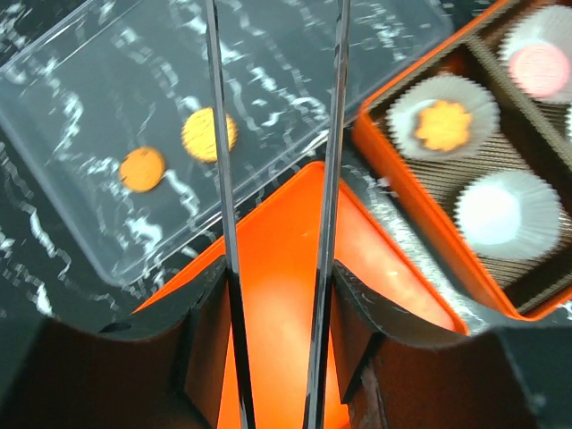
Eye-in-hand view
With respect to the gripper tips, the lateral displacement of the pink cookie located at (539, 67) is 199 millimeters to the right.
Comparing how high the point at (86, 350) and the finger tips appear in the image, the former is lower.
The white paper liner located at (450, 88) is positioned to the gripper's right.
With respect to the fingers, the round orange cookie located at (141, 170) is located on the left.
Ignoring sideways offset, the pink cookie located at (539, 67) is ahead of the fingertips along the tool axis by 185 millimeters.
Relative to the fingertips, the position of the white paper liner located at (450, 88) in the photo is higher.
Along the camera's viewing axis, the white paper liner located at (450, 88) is 283 millimeters out.
